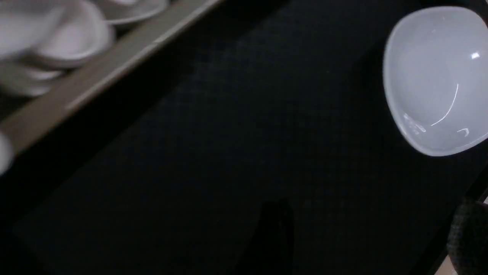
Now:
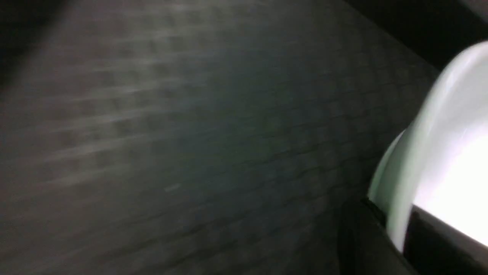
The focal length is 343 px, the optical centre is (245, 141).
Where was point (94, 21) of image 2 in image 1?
out of view
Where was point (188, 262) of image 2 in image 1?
[319, 115]
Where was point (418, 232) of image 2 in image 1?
on the gripper
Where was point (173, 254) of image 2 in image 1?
[313, 110]
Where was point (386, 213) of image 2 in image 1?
on the gripper
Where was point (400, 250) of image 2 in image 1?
on the gripper
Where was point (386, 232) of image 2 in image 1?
on the gripper
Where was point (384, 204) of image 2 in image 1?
on the gripper
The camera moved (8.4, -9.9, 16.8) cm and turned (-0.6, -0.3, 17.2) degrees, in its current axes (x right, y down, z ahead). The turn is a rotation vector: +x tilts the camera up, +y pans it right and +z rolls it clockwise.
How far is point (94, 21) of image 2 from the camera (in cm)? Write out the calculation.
Same point in image 1: out of view, so can't triangulate
Estimated depth ≈ 14.9 cm
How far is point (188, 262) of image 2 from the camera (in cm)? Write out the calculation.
Same point in image 1: (319, 115)
Lens distortion: small
With the camera's turn undone = (319, 115) rotated by (0.6, 0.3, -17.2) degrees = (309, 90)
Shift in y = 90 - 262 = -172 px
Pixels from centre = 90 - 141 = -51 px
Depth = (focal length · move down - pixels from centre · move ahead) / shift = (343 · (-9.9) - (-51) · 16.8) / (-172) = (-3395.7 - (-856.8)) / (-172) = -2538.9 / (-172) = 14.8 cm
